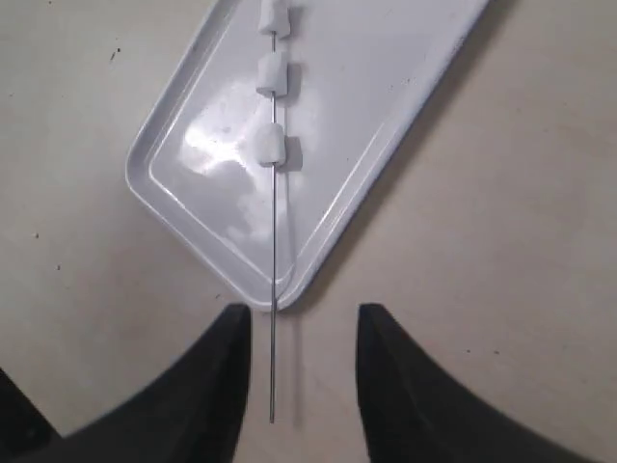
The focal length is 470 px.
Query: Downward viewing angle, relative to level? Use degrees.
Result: 59
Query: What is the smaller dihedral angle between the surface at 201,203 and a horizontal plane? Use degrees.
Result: 0
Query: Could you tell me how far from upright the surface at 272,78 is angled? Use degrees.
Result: 83
